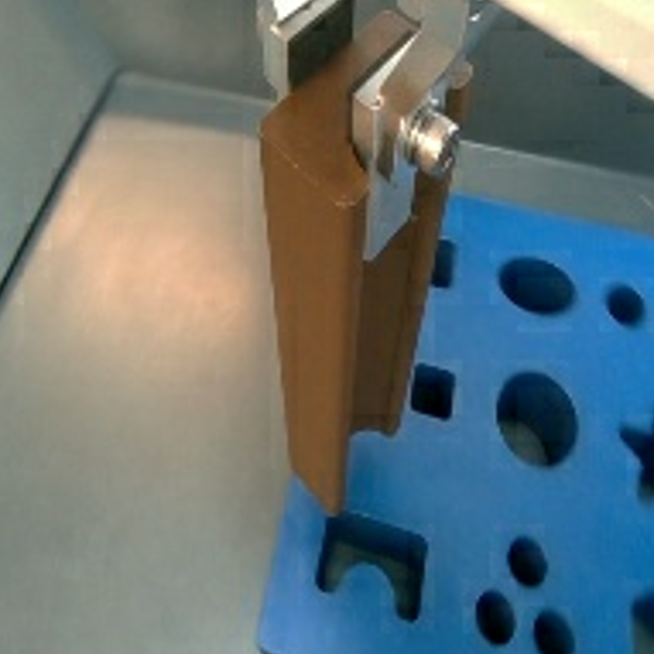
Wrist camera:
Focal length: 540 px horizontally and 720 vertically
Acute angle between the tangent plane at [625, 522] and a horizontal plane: 0°
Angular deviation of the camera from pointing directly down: 30°
